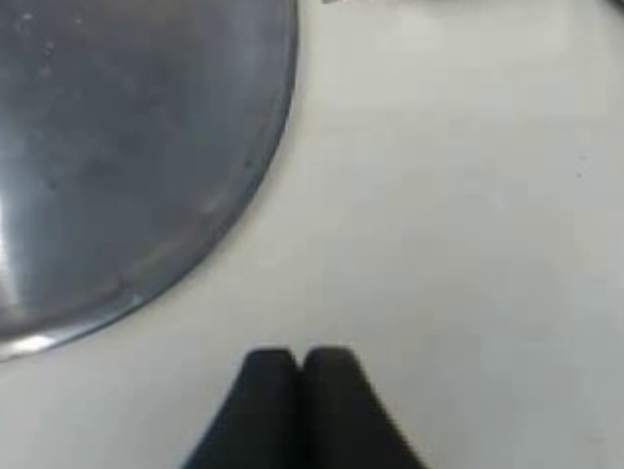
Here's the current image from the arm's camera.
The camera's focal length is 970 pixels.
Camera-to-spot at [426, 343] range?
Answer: 29.6 centimeters, roughly.
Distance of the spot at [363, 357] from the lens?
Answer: About 28.1 centimeters.
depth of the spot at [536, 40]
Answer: The spot at [536, 40] sits about 36.0 centimeters away.
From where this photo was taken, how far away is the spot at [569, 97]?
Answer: Roughly 36.3 centimeters.
